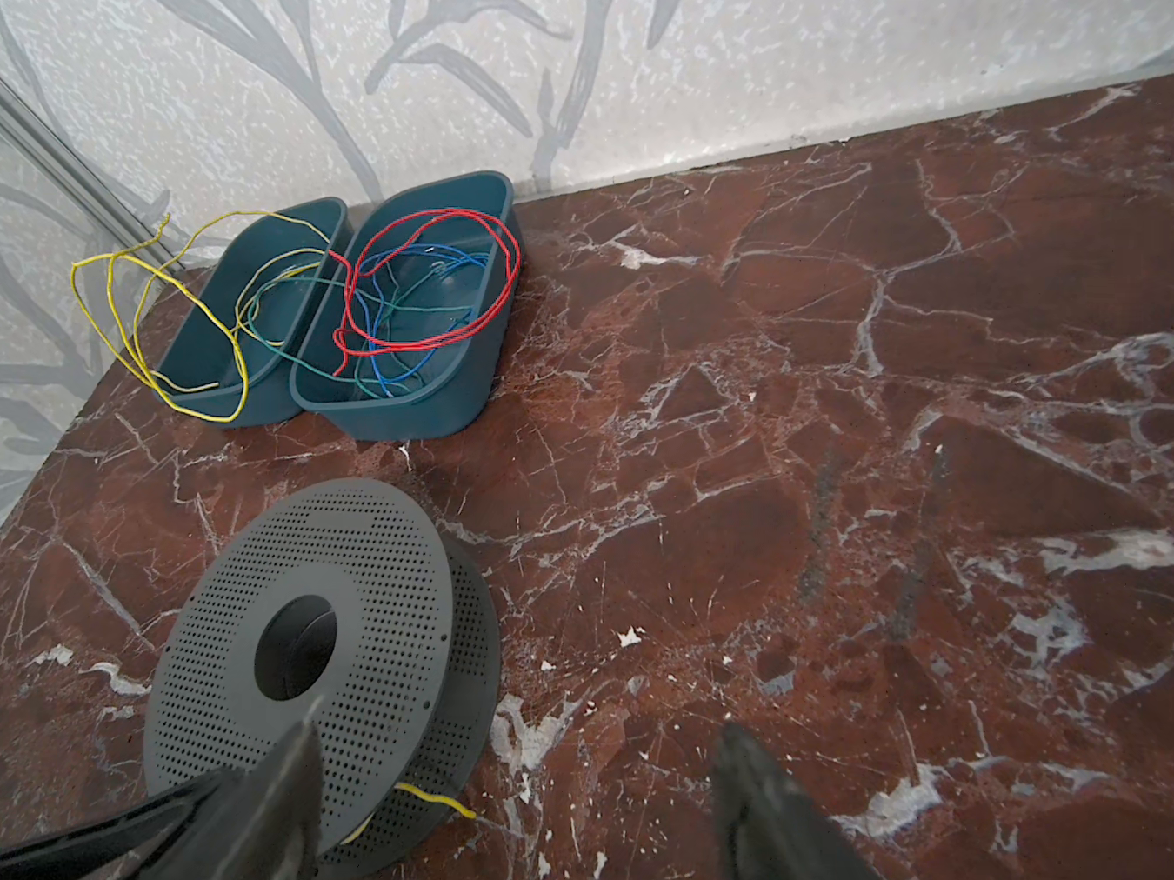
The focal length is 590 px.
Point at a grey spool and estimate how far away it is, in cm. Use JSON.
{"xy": [342, 570], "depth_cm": 34.8}
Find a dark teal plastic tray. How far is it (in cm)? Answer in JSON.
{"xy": [196, 363], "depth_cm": 59.9}
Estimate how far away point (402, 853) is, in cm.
31.2
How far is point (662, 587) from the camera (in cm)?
33.9
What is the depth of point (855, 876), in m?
0.063
